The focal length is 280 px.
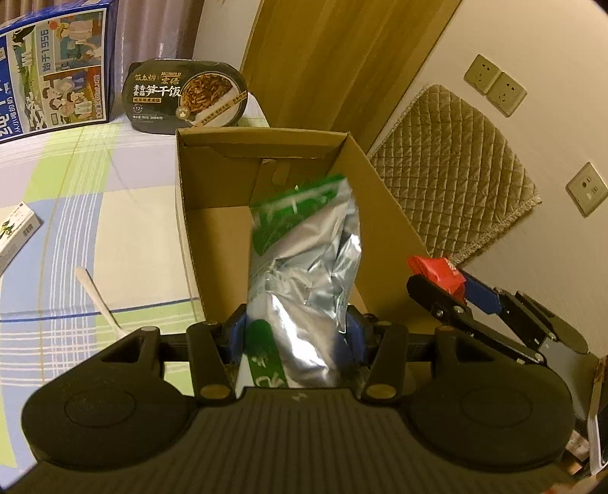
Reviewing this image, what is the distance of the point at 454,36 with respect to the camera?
0.535m

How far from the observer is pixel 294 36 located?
488 mm

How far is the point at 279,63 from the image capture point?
539 mm

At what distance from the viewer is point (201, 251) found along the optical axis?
12.88 inches

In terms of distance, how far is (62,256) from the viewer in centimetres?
25.5

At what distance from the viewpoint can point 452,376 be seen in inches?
2.34

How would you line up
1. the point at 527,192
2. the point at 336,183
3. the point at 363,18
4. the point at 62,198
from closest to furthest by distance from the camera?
the point at 336,183 → the point at 62,198 → the point at 527,192 → the point at 363,18

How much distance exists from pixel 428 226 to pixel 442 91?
14.25 inches

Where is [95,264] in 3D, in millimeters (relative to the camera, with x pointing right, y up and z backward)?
(-237, -26, -270)

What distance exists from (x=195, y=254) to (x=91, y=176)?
0.694 ft

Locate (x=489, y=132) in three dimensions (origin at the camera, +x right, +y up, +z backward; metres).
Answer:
(0.437, 0.253, -0.508)

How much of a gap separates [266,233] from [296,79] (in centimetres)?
59.3

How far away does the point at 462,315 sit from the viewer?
5.85 inches

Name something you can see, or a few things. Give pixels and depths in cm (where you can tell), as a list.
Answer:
- checked tablecloth [76,228]: 28.0 cm
- white spoon [97,296]: 25.1 cm
- blue milk carton box [53,72]
- open cardboard box [213,236]: 34.5 cm
- small white box [13,232]
- black instant-rice bowl [186,97]: 38.5 cm

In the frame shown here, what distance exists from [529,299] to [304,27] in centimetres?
61.2

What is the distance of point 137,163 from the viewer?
14.46 inches

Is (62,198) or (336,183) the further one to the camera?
(62,198)

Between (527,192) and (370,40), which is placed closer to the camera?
(527,192)
